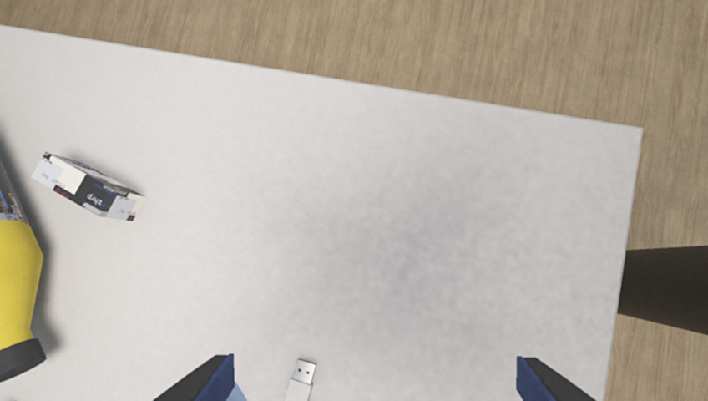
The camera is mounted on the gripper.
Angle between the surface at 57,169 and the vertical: 90°
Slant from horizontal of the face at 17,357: 48°
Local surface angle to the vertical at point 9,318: 25°
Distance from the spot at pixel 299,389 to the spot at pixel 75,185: 18.4 cm
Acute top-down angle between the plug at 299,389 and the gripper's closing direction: 75°
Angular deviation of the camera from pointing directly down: 10°
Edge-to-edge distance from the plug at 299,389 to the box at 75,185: 14.5 cm
